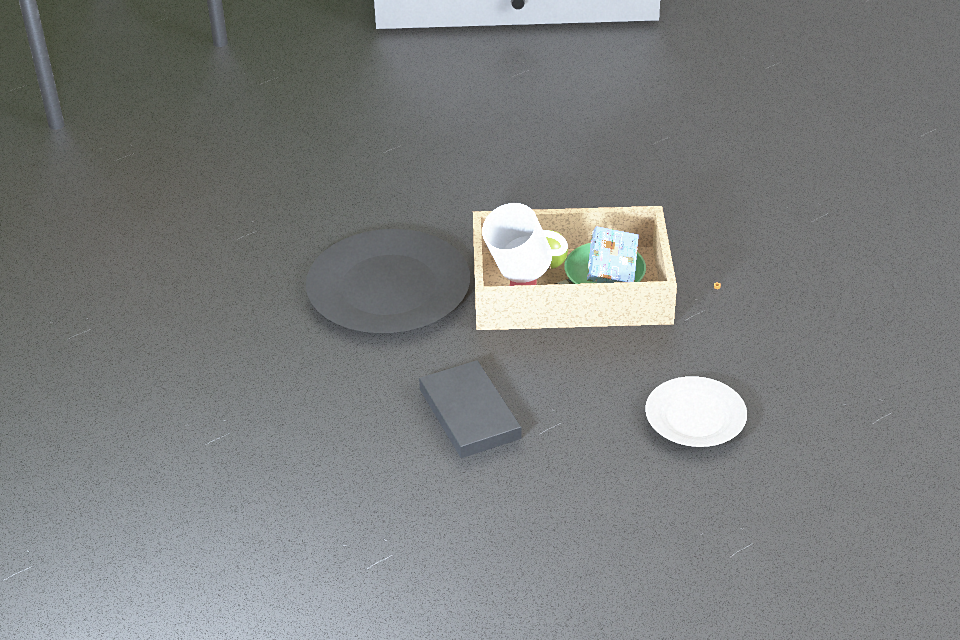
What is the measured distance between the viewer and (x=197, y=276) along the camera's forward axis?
2.501 meters

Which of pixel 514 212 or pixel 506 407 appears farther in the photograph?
pixel 514 212

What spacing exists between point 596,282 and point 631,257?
0.066m

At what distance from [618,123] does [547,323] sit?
0.570 metres

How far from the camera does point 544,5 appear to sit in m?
3.029

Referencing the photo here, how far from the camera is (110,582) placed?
2.030 m

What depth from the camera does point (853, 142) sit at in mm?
2746

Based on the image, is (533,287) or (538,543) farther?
(533,287)

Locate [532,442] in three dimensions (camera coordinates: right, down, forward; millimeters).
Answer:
(74, 172, 2206)

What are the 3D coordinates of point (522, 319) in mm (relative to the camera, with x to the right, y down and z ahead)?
(64, -1, 2378)

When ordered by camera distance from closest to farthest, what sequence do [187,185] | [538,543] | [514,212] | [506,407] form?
1. [538,543]
2. [506,407]
3. [514,212]
4. [187,185]

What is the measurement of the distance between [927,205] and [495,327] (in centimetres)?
77.6

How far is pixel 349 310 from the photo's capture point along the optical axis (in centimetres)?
241.7

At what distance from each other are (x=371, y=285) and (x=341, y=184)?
28.5cm

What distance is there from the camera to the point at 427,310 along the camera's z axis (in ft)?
7.909

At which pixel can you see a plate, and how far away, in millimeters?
(696,411), 2240 millimeters

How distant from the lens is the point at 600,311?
2371 mm

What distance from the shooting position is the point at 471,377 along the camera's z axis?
227.4cm
